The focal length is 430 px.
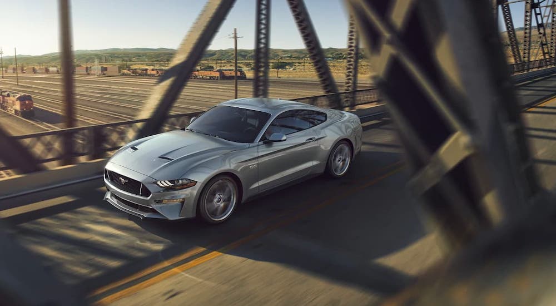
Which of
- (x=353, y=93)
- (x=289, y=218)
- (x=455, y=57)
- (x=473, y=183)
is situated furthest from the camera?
(x=353, y=93)

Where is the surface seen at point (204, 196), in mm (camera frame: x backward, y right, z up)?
(-5719, -981, -578)

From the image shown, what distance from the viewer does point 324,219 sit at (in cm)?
617

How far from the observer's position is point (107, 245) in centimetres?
521

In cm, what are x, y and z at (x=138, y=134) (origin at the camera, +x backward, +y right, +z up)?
(-957, -314, 41)

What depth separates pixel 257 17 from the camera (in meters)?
13.5

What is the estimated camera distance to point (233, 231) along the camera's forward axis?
226 inches

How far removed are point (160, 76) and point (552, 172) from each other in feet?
29.3

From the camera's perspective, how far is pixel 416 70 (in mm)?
1286

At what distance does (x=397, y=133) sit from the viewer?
1.48 meters

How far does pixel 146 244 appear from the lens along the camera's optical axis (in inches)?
207

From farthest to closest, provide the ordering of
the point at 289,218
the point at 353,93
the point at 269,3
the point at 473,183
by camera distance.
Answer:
1. the point at 353,93
2. the point at 269,3
3. the point at 289,218
4. the point at 473,183

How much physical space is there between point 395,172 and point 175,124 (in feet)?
17.7

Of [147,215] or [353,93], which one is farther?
[353,93]

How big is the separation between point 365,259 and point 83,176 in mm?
5905

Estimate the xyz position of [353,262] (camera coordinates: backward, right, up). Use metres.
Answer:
(-4.81, 0.85, -1.23)

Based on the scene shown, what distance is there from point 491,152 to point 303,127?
6255mm

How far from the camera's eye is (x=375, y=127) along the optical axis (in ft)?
46.3

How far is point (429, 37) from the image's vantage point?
1.25 metres

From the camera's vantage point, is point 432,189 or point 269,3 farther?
point 269,3

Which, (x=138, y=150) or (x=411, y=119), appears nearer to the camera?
(x=411, y=119)

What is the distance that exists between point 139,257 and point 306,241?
2.01 m

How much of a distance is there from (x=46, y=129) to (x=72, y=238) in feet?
115
